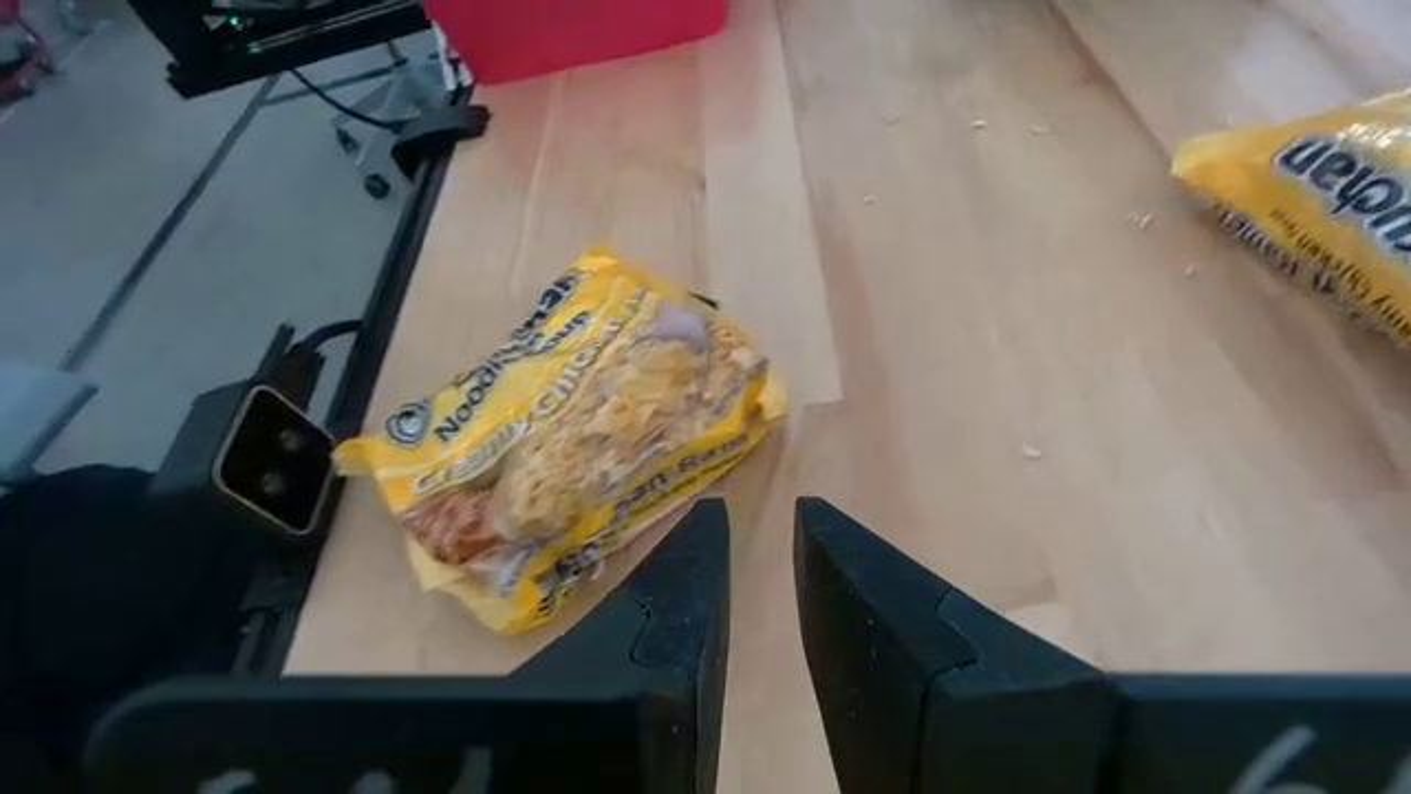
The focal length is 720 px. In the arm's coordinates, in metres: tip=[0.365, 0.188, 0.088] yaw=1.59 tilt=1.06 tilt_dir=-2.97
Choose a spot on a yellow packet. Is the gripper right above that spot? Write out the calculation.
Yellow packet: pixel (532, 464)
Spot straight below the gripper: (843, 716)
Offset right in the picture ~ -0.079 m
Offset up in the picture ~ 0.066 m
Picture right, in the arm's axes = (cos(yaw), sin(yaw)) = (cos(1.59), sin(1.59)) = (-0.019, 1.000)
Picture up, in the arm's axes = (-sin(yaw), cos(yaw)) = (-1.000, -0.019)
Move = offset right * picture right + offset up * picture up = -0.079 * (-0.019, 1.000) + 0.066 * (-1.000, -0.019) = (-0.064, -0.080) m
Target = tip + move = (0.365, 0.188) + (-0.064, -0.080) = (0.301, 0.108) m
Distance to move = sqrt((-0.064)**2 + (-0.080)**2) = 0.102 m
Lined up (within 0.02 m)? 0.102 >= 0.02, so no
